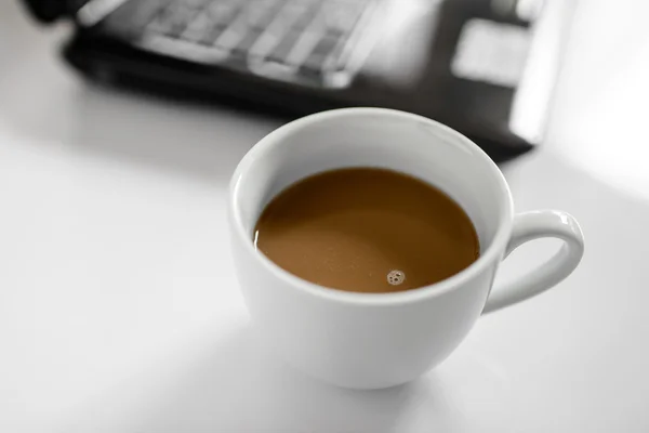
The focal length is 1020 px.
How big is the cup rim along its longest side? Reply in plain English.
It comes to about 8.3cm.
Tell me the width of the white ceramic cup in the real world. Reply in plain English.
Maybe 8.6cm.
